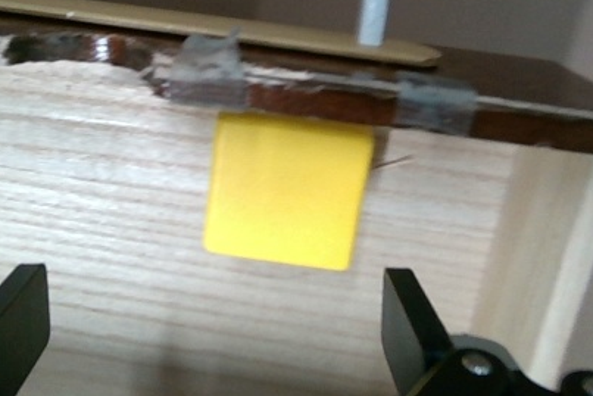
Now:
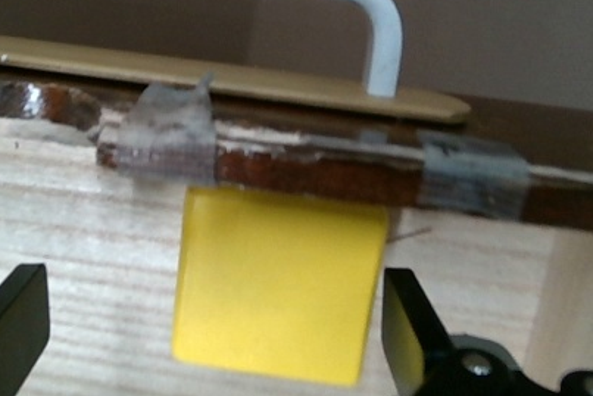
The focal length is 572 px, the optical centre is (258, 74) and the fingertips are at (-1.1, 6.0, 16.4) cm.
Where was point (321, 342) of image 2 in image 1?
[321, 236]
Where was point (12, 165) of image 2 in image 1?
[64, 104]
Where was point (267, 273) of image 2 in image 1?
[278, 183]
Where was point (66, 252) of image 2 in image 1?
[110, 176]
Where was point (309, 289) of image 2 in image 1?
[312, 195]
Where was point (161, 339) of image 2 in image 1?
[188, 248]
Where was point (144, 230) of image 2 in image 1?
[174, 158]
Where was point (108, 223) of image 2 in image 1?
[144, 152]
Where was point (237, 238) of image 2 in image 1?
[257, 153]
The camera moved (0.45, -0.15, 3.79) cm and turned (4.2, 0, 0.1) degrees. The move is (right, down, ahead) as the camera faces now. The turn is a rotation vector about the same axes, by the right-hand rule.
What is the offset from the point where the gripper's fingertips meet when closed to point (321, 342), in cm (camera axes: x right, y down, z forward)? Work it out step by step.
Same point in image 1: (321, 236)
Lens distortion: small
Without the rotation = (321, 236) rotated by (-4.2, 0, -0.1) degrees = (323, 282)
Parallax in y = 282 - 342 = -60 px
Pixels from centre = 282 - 74 = 208 px
Depth = (focal length · move down - pixels from centre · move ahead) / parallax = (572 · (-0.15) - 208 · 3.79) / (-60) = (-85.8 - 788.32) / (-60) = -874.12 / (-60) = 14.6 cm
Right of the camera = (x - centre x) · depth / focal length = (321 - 258) · 14.6 / 572 = 1.6 cm
Down from the camera = (y - centre y) · depth / focal length = (342 - 74) · 14.6 / 572 = 6.8 cm
From the fingertips = (right, down, depth) - fingertips = (1.6, 6.8, 14.6) - (-1.1, 6.0, 16.4) = (2.7, 0.8, -1.8) cm
Would the fingertips close on that exact spot? maybe
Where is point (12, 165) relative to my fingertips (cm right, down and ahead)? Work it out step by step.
Same point in image 1: (64, 104)
Lens distortion: small
Without the rotation = (64, 104) rotated by (-4.2, 0, -0.1) degrees = (63, 147)
Parallax in x = 63 - 12 = 51 px
Pixels from centre = 63 - 258 = -195 px
Depth = (focal length · move right - pixels from centre · move ahead) / parallax = (572 · 0.45 - (-195) · 3.79) / 51 = (257.4 - (-739.05)) / 51 = 996.45 / 51 = 19.5 cm
Right of the camera = (x - centre x) · depth / focal length = (12 - 258) · 19.5 / 572 = -8.4 cm
Down from the camera = (y - centre y) · depth / focal length = (165 - 74) · 19.5 / 572 = 3.1 cm
From the fingertips = (right, down, depth) - fingertips = (-8.4, 3.1, 19.5) - (-1.1, 6.0, 16.4) = (-7.3, -2.9, 3.1) cm
Would the fingertips close on that exact spot? no
